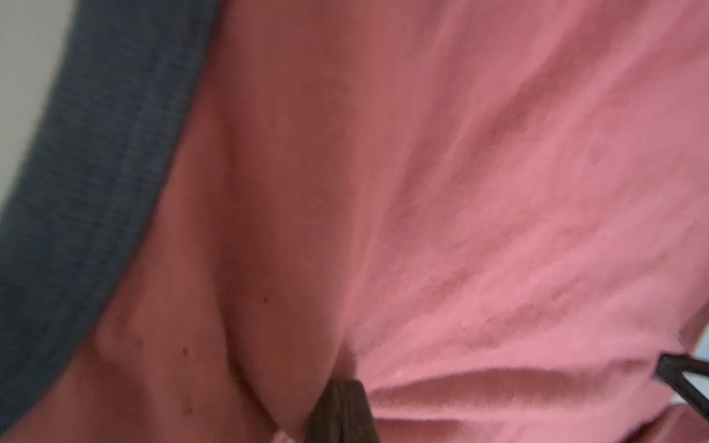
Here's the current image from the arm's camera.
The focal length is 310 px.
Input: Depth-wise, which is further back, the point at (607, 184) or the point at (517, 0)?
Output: The point at (607, 184) is the more distant one.
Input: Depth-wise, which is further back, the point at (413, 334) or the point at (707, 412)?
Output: The point at (707, 412) is the more distant one.
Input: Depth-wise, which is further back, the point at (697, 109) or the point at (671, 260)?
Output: The point at (671, 260) is the more distant one.
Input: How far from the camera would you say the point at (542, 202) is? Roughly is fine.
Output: Maybe 4 inches.
